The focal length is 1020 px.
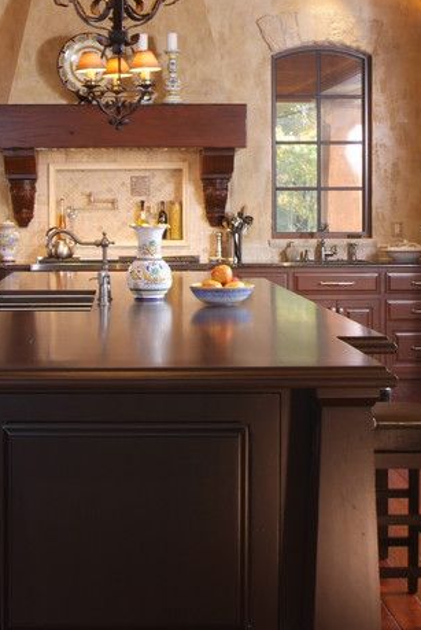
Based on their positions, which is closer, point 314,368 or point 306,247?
point 314,368

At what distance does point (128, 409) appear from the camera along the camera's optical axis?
8.78 feet

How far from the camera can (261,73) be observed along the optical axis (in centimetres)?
796

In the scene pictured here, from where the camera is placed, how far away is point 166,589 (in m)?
2.72

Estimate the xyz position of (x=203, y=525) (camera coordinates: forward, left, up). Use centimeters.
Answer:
(272, 2, -54)

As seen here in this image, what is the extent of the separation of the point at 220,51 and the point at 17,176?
1.89m

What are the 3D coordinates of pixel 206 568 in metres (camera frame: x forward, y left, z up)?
(2.73, 0.01, -0.65)

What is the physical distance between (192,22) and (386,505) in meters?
4.81

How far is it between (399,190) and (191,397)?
19.1 feet

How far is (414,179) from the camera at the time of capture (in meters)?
8.16

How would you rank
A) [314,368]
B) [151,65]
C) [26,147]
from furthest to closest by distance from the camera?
1. [26,147]
2. [151,65]
3. [314,368]

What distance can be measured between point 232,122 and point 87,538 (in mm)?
5256

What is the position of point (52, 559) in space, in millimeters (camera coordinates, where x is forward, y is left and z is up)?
(2686, 411, -630)

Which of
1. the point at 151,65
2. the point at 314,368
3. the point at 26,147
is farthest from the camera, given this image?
the point at 26,147

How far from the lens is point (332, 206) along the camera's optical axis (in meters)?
8.24

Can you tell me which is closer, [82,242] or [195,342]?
[195,342]

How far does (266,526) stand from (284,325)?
81 centimetres

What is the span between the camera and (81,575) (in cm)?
270

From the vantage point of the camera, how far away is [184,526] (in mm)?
2715

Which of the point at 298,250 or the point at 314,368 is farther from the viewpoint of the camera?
the point at 298,250

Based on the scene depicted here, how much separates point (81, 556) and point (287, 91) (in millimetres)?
5987

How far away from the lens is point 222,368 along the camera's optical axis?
254 centimetres

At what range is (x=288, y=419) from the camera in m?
2.71
